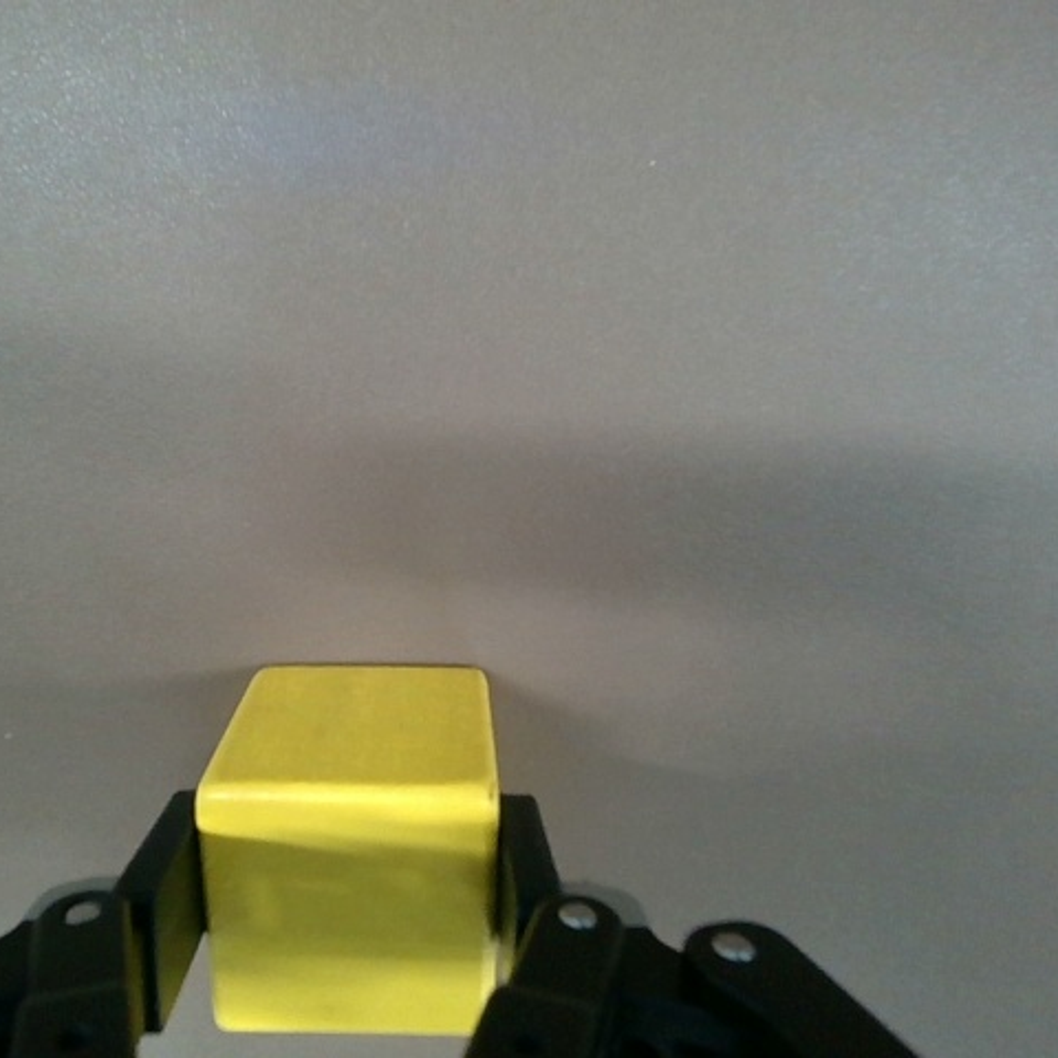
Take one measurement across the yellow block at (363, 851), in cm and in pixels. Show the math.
Physical span ≈ 4.8 cm
Edges: (201, 851), (497, 851)
Span in the image = 497 − 201 = 296 px
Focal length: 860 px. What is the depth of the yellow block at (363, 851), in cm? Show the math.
Distance = focal length × physical span / span in the image = 860 × 4.8 / 296 = 13.9 cm
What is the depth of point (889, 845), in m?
0.187
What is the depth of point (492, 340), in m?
0.163
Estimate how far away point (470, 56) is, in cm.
15.0
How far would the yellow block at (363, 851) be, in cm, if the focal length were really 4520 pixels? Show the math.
Distance = focal length × physical span / span in the image = 4520 × 4.8 / 296 = 73.3 cm
